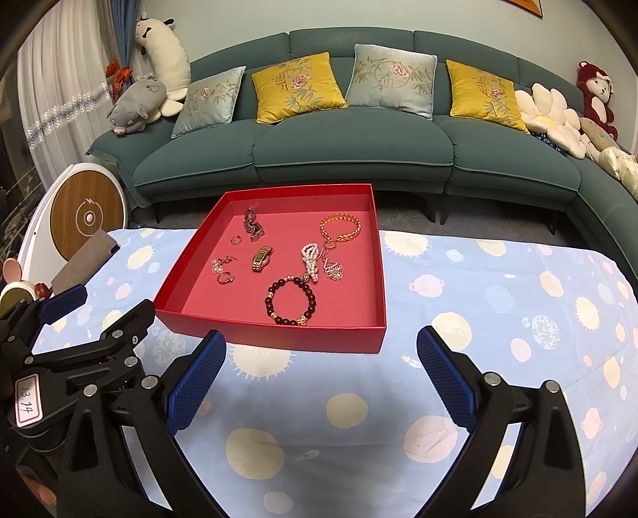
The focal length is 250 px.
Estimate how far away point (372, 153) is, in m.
0.720
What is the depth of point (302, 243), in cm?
33.7
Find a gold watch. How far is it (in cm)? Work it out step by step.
Location: (261, 258)
Opposite edges: (253, 272), (269, 246)
Size in the image = sqrt((269 - 253)^2 + (272 - 246)^2) = 31 px
True size ≈ 4.0 cm
Distance from the camera = focal length * true size / size in the image = 250 * 4.0 / 31 = 32.3 cm
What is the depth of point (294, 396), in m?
0.192
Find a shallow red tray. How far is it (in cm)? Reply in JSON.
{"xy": [279, 339], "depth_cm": 20.9}
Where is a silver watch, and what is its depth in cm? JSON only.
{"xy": [252, 226], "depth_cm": 36.2}
